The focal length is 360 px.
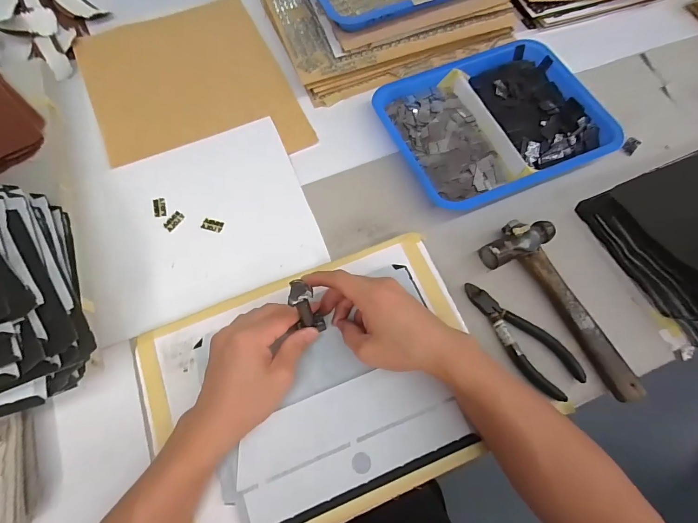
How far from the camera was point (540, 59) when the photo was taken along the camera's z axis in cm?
52.3

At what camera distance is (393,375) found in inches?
14.05

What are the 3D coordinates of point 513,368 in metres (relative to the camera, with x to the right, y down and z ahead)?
(0.176, 0.114, 0.385)

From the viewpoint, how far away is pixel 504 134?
0.47 meters

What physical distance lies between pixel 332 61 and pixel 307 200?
217mm

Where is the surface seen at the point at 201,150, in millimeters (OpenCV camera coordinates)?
(-203, -154, 497)

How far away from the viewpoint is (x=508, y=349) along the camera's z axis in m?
0.39

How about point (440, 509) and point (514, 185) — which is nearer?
point (514, 185)

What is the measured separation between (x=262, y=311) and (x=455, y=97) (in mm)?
411

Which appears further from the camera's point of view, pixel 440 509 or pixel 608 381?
pixel 440 509

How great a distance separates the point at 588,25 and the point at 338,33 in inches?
16.60

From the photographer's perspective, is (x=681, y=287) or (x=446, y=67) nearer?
(x=681, y=287)

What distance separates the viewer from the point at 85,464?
14.57 inches

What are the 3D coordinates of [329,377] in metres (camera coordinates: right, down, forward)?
(-0.020, 0.120, 0.372)

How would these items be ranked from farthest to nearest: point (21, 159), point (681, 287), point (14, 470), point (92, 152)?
point (92, 152) → point (21, 159) → point (681, 287) → point (14, 470)

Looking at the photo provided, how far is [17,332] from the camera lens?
28.0 cm

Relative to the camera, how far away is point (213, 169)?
1.595 feet

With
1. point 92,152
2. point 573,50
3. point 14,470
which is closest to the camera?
point 14,470

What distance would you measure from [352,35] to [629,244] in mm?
450

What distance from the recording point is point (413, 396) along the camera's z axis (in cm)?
35.1

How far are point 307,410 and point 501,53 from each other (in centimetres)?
55.4

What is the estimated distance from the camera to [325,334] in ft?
1.29

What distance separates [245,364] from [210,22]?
56.5 centimetres
